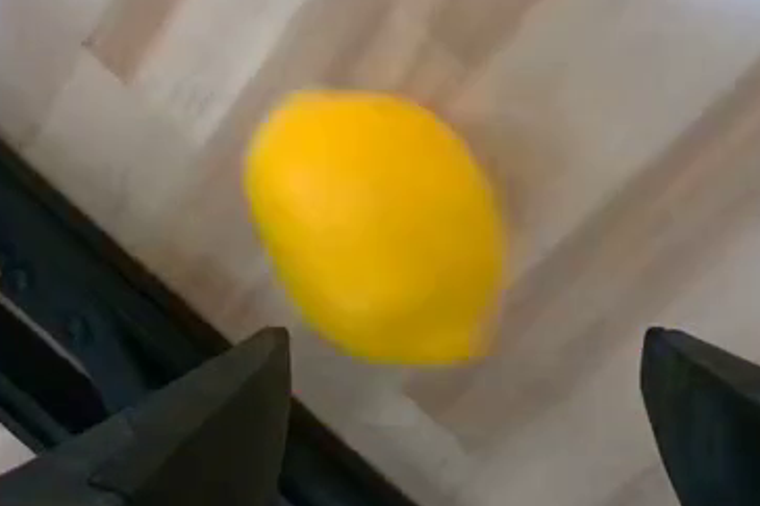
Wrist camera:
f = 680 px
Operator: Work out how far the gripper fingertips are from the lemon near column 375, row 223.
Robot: 4.1cm
